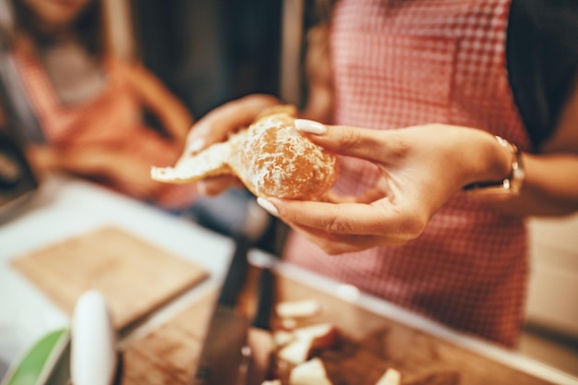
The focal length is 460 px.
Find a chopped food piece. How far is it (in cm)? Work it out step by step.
Position in the image: (319, 335)
Edges: (293, 332), (338, 337)
Apparent size = √((338 − 293)² + (337 − 332)²) = 45 px
Physical size ≈ 3.8 cm
Depth = focal length × physical size / apparent size = 460 × 3.8 / 45 = 38.8 cm
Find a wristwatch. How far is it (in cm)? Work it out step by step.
Position in the image: (506, 183)
Edges: (487, 194), (521, 153)
Apparent size = √((521 − 487)² + (194 − 153)²) = 53 px
Physical size ≈ 4.1 cm
Depth = focal length × physical size / apparent size = 460 × 4.1 / 53 = 35.6 cm
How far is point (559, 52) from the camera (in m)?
0.348
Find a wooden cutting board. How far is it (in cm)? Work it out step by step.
Position in the image: (110, 273)
Edges: (12, 264), (200, 281)
Apparent size = √((200 − 12)² + (281 − 264)²) = 189 px
Physical size ≈ 19.6 cm
Depth = focal length × physical size / apparent size = 460 × 19.6 / 189 = 47.7 cm
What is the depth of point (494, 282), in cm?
45.0
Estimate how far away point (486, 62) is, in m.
0.369
